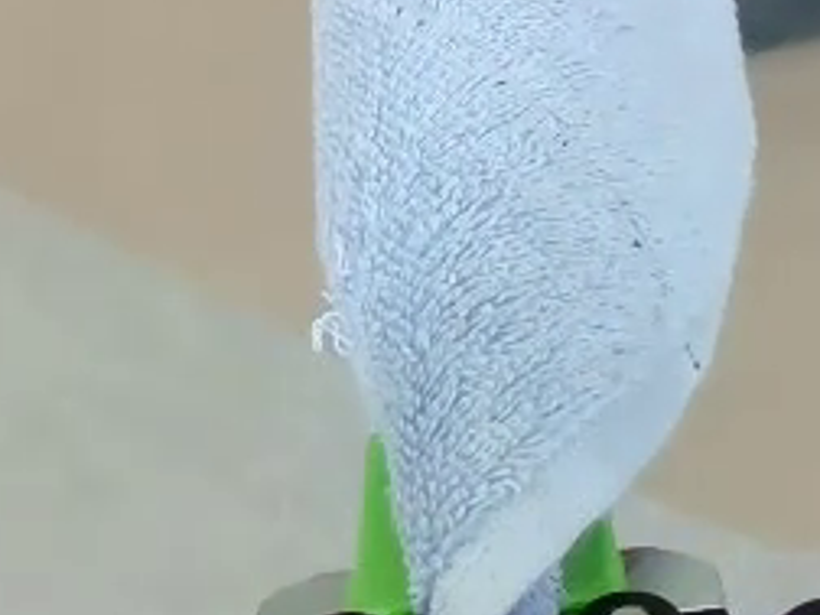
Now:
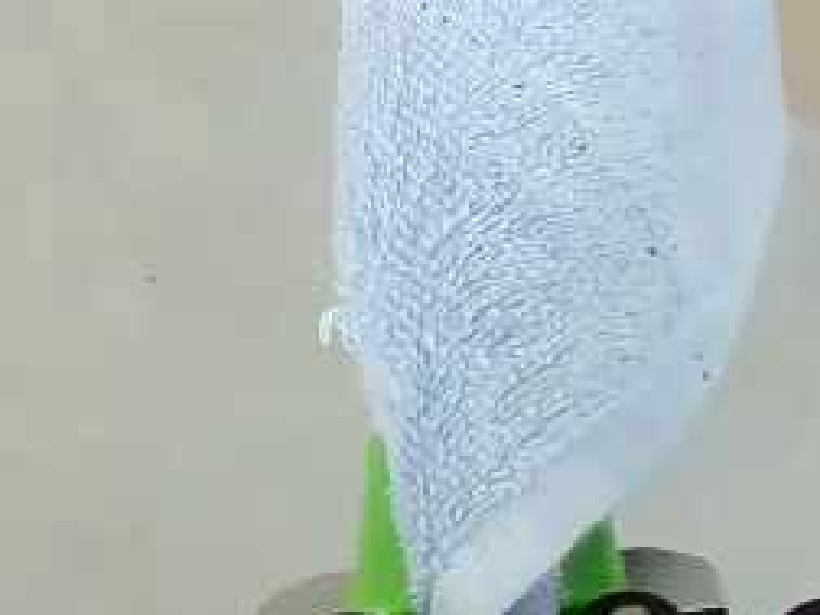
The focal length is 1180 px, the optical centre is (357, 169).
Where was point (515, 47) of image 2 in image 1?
moved
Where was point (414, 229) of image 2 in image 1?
moved
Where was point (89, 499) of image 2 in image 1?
out of view
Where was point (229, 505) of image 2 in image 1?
out of view
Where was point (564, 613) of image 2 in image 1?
on the gripper
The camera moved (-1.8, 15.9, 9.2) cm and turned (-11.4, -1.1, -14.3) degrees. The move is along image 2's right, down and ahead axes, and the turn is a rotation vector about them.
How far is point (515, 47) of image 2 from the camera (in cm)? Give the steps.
Same point in image 1: it moved, so can't triangulate
Depth by eye ≈ 13.9 cm
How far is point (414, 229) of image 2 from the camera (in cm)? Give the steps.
Same point in image 1: it moved, so can't triangulate
Depth by eye ≈ 13.4 cm
